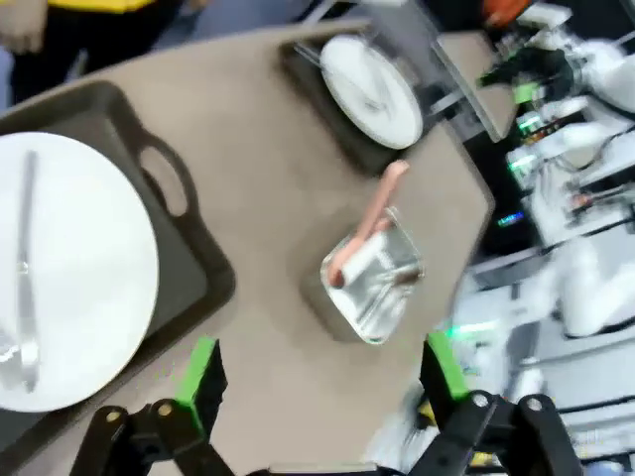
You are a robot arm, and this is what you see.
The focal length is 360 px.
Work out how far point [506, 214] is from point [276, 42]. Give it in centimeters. It comes to 233.2 centimetres.
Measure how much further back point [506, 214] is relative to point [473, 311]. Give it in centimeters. Point [506, 214] is 151.8 centimetres farther back.
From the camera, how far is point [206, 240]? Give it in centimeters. 35.7 centimetres, roughly.
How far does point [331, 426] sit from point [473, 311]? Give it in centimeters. The distance is about 59.7 centimetres.
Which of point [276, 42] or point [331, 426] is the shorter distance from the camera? Point [331, 426], I think.
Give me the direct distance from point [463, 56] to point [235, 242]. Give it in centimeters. It comes to 187.6 centimetres.
